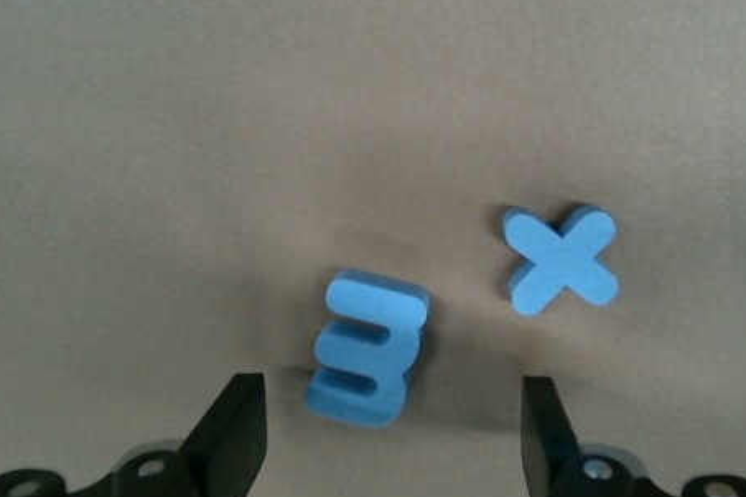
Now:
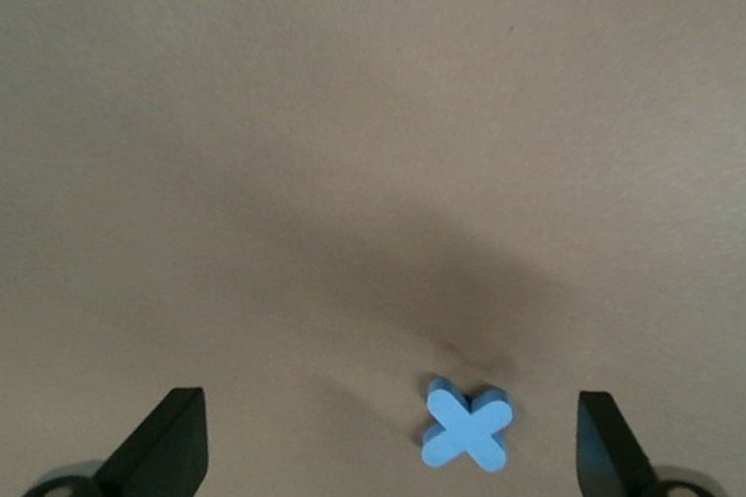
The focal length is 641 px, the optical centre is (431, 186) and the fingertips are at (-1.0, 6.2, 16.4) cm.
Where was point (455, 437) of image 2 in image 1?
[550, 270]
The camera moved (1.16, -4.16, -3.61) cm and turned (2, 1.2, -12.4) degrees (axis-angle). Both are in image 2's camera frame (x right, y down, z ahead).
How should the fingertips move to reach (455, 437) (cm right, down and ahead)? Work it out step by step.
Same point in image 1: (550, 270)
Lens distortion: small
Corrected for the turn = (550, 270) rotated by (-2, -1.2, 12.4) degrees = (514, 315)
Shift in y = 315 − 437 = -122 px
Pixels from centre = 315 − 186 = 129 px
Depth = (focal length × move down − pixels from centre × move ahead) ÷ shift = (641 × (-4.16) − 129 × (-3.61)) ÷ (-122) = (-2666.56 − (-465.69)) ÷ (-122) = -2200.87 ÷ (-122) = 18.0 cm
Right of the camera = (x − centre x) × depth ÷ focal length = (455 − 431) × 18.0 ÷ 641 = 0.7 cm
Down from the camera = (y − centre y) × depth ÷ focal length = (437 − 186) × 18.0 ÷ 641 = 7.0 cm
From the fingertips = (right, down, depth) − fingertips = (0.7, 7.0, 18.0) − (-1.0, 6.2, 16.4) = (1.7, 0.8, 1.6) cm
Between the fingers? maybe
